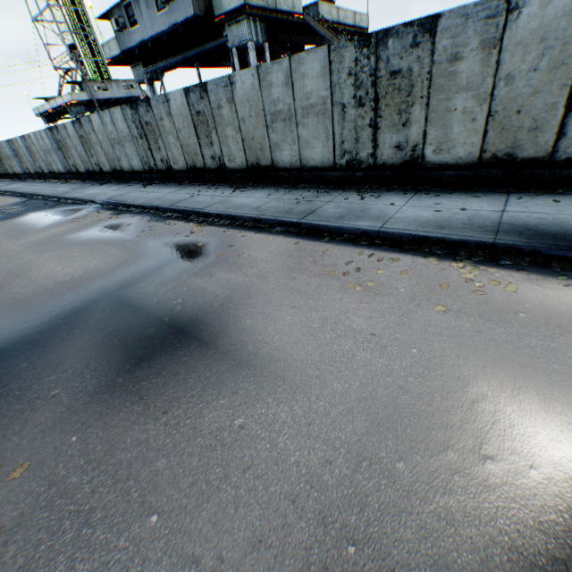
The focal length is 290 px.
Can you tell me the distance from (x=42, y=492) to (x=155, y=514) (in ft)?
3.66

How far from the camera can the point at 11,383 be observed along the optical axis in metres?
3.64

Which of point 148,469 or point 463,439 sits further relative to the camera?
point 148,469

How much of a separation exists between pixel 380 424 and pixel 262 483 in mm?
1103

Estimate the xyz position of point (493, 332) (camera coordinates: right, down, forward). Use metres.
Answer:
(2.34, 0.52, 3.23)

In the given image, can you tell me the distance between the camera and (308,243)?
601 centimetres

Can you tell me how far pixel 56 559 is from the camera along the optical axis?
79.6 inches

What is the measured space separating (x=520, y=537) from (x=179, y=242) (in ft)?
24.0

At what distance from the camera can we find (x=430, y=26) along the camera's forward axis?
591 centimetres

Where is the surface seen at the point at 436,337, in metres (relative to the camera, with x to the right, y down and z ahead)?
(1.73, 0.59, 3.28)

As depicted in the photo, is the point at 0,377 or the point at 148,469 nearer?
the point at 148,469

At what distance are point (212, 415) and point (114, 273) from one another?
15.3 ft

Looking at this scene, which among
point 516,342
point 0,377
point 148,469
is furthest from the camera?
point 0,377

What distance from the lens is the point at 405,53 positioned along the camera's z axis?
6359 mm

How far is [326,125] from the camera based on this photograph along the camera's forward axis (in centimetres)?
817

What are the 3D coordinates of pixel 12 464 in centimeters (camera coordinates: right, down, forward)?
(-257, 168, 269)

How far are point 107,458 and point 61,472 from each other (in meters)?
0.40

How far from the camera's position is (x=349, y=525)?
1.95m

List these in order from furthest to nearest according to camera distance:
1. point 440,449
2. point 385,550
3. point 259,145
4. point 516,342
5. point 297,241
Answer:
point 259,145
point 297,241
point 516,342
point 440,449
point 385,550

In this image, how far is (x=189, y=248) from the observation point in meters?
6.77

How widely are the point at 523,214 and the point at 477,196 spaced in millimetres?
1262

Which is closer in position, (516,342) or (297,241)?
(516,342)

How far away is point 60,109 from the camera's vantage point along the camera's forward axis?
3444 cm
